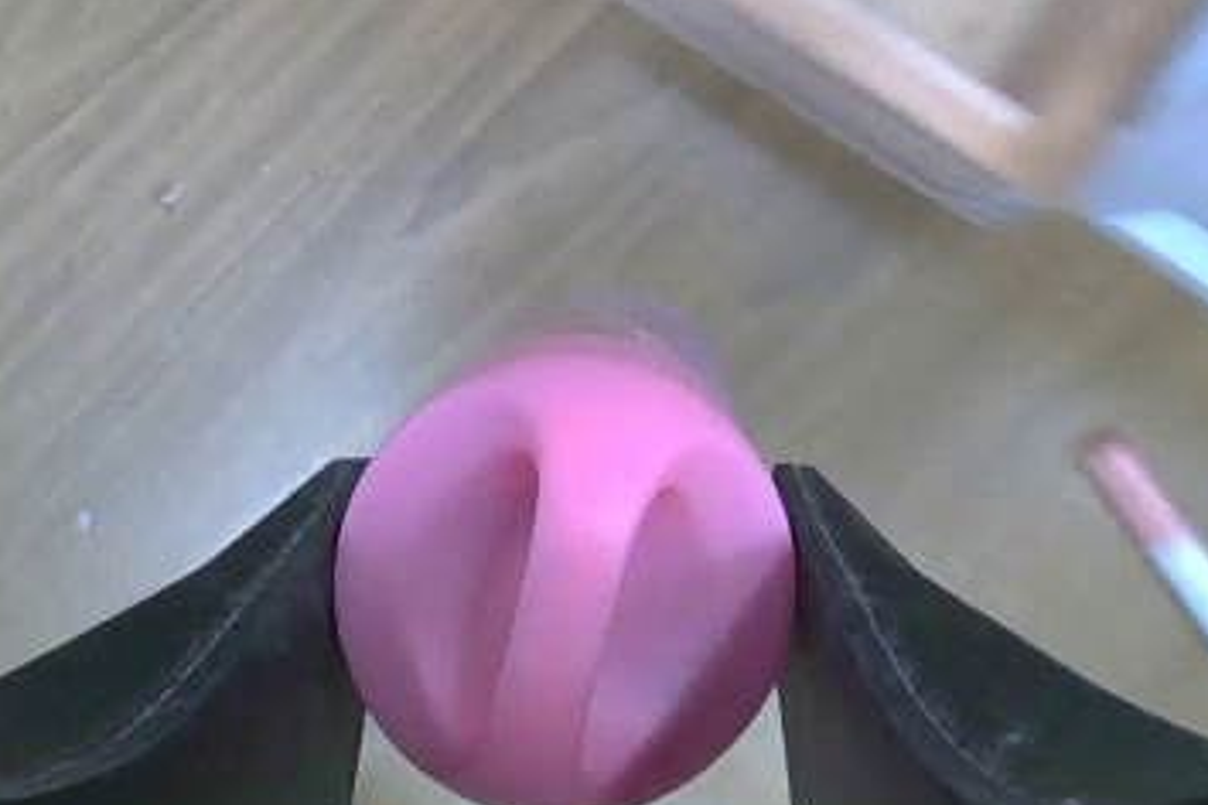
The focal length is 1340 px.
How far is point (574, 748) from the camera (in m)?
0.116
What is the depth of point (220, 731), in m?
0.087
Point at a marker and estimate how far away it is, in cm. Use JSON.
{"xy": [1114, 462], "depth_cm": 34.3}
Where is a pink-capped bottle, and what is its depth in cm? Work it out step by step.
Position in the image: (568, 537)
Opposite edges: (461, 376), (667, 788)
Span in the image = sqrt((667 - 461)**2 + (788 - 376)**2) = 461 px
Real span ~ 4.2 cm
Depth = focal length * real span / span in the image = 1340 * 4.2 / 461 = 12.2 cm
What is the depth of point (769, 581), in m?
0.124
